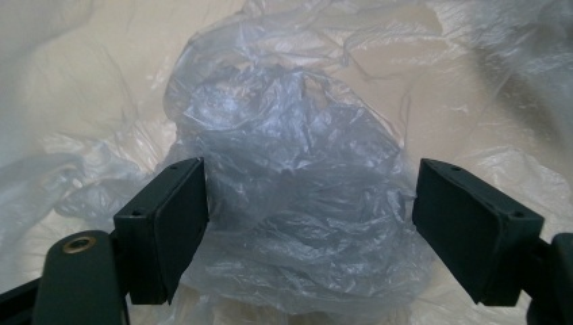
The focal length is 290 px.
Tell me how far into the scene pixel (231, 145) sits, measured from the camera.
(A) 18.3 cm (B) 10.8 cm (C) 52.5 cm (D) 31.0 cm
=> B
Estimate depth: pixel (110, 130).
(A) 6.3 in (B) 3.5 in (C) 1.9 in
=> A
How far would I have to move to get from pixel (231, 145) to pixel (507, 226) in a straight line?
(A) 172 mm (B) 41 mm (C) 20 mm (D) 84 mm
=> D
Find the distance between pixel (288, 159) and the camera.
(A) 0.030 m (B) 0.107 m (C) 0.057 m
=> B
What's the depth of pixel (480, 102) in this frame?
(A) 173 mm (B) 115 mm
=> A
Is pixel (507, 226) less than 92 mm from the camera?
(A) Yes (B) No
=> A
